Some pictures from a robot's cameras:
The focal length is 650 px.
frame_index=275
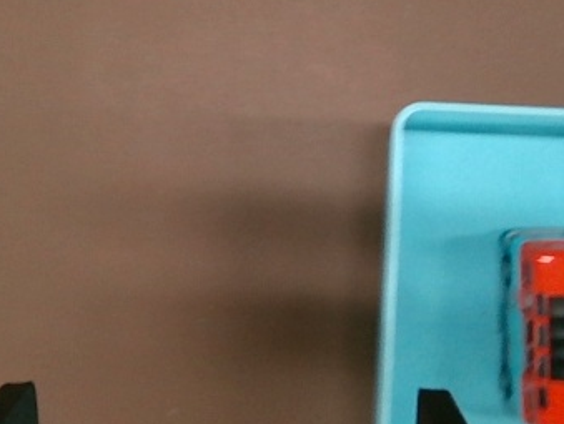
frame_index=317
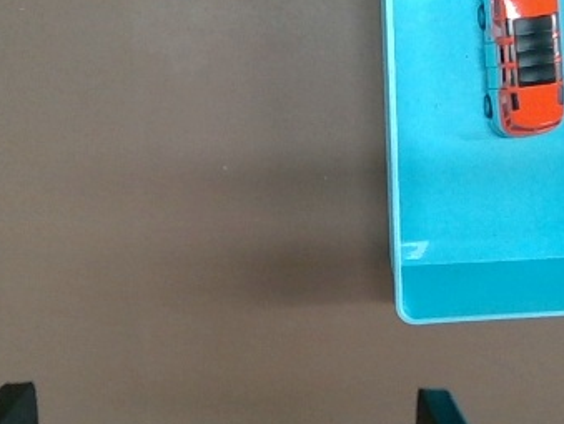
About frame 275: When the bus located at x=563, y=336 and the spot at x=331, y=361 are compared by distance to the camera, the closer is the bus located at x=563, y=336.
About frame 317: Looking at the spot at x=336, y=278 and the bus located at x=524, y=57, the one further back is the spot at x=336, y=278.
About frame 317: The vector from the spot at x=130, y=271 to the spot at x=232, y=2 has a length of 25 centimetres.
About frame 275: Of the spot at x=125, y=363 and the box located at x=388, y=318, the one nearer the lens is the box located at x=388, y=318.
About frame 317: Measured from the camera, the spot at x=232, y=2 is 52 centimetres away.
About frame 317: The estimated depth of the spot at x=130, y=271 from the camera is 57 centimetres.
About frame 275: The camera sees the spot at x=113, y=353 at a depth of 44 centimetres.
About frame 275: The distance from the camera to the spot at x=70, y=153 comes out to 43 centimetres.
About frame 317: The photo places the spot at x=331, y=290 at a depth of 57 centimetres.
